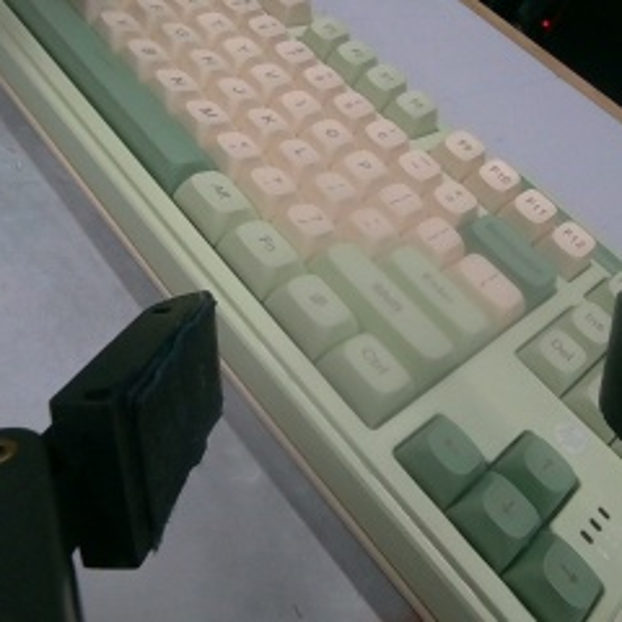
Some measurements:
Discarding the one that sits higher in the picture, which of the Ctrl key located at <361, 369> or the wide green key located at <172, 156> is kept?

The Ctrl key.

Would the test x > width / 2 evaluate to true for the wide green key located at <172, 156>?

No.

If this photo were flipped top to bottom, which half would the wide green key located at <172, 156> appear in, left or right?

Left.

